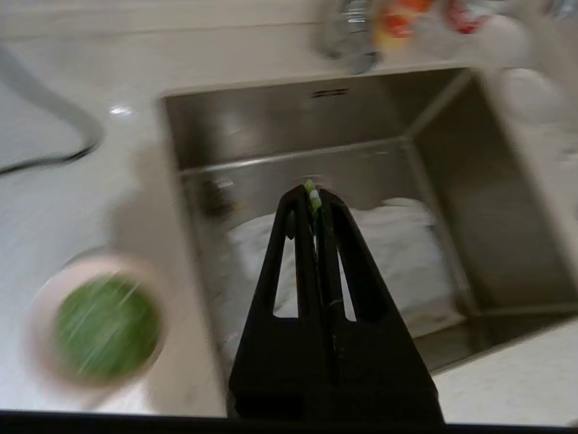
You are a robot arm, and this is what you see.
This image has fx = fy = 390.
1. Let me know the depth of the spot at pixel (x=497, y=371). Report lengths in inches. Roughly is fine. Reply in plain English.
Seen from the camera, the spot at pixel (x=497, y=371) lies at a depth of 18 in.
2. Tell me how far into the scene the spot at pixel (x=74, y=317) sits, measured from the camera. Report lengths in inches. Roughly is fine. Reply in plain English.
From where the picture was taken, the spot at pixel (x=74, y=317) is about 14 in away.
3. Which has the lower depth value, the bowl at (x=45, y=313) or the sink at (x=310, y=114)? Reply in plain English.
Of the bowl at (x=45, y=313) and the sink at (x=310, y=114), nearest the camera position is the bowl.
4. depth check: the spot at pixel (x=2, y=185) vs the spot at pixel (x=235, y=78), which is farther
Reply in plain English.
Given the spot at pixel (x=2, y=185) and the spot at pixel (x=235, y=78), the farther one from the lens is the spot at pixel (x=235, y=78).
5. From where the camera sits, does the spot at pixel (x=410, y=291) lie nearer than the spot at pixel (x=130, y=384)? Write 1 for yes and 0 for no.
0
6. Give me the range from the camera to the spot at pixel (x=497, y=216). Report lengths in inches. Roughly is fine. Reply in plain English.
From where the picture was taken, the spot at pixel (x=497, y=216) is about 26 in away.
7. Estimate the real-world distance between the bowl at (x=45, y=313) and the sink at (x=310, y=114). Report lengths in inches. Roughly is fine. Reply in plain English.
The distance of the bowl at (x=45, y=313) from the sink at (x=310, y=114) is about 18 in.
